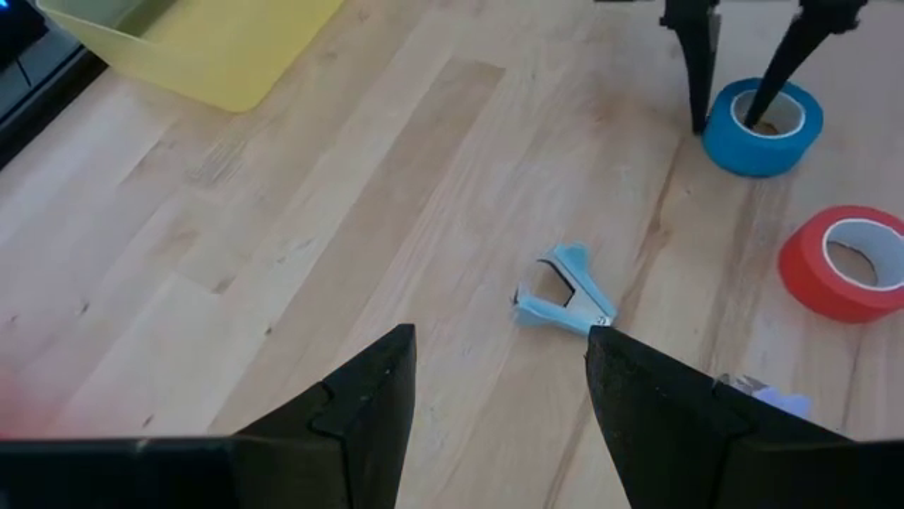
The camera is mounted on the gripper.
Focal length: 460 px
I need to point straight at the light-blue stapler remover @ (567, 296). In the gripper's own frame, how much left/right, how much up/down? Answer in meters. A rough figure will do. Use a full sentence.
The in-plane displacement from the gripper axis to the light-blue stapler remover @ (567, 296) amounts to 0.06 m to the right and 0.06 m down.

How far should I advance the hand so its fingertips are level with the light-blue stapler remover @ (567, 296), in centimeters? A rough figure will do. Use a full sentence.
The forward offset of the light-blue stapler remover @ (567, 296) from the gripper's fingertips along the gripper's axis is 15 cm.

